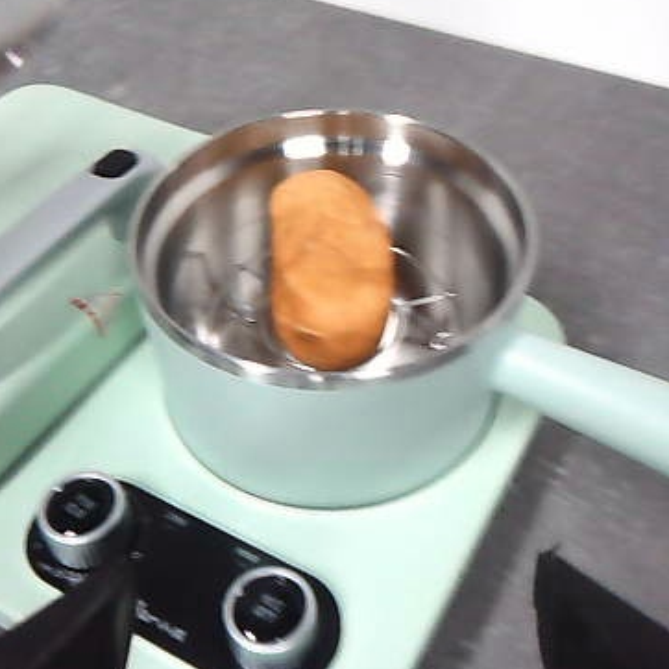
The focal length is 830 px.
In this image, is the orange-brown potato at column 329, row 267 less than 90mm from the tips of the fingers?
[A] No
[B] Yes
A
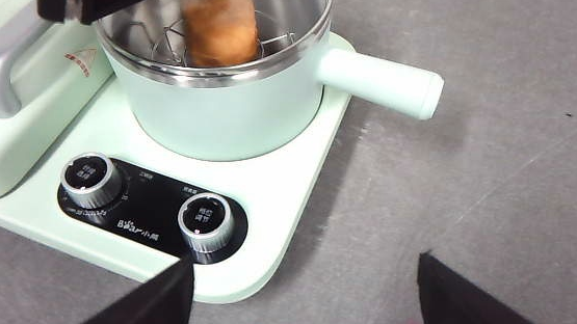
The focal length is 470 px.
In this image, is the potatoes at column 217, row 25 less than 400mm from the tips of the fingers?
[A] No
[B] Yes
B
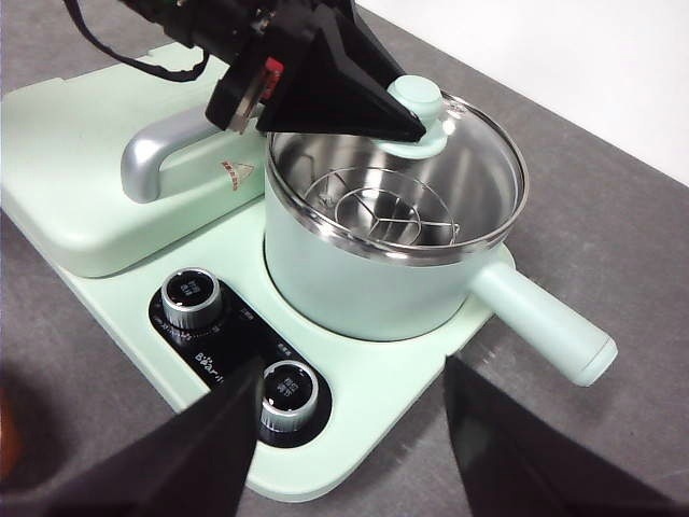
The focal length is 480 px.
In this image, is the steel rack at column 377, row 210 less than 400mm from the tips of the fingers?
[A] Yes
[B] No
A
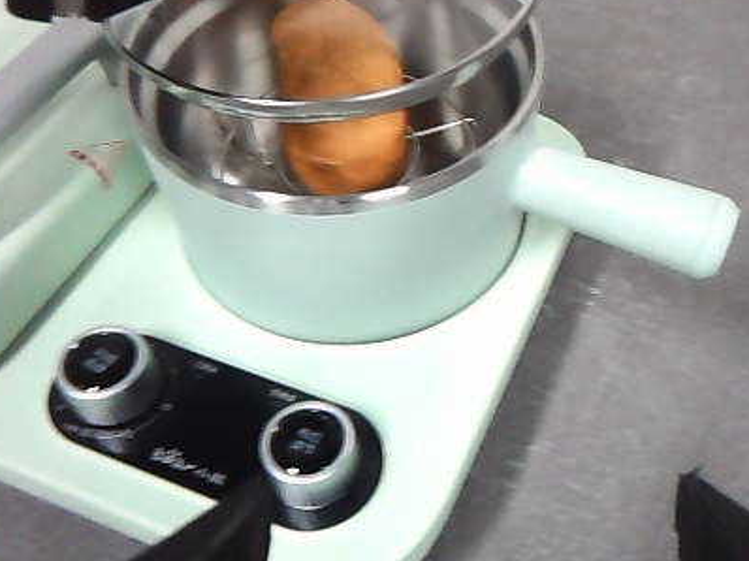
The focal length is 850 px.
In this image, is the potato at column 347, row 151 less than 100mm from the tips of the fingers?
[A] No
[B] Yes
A
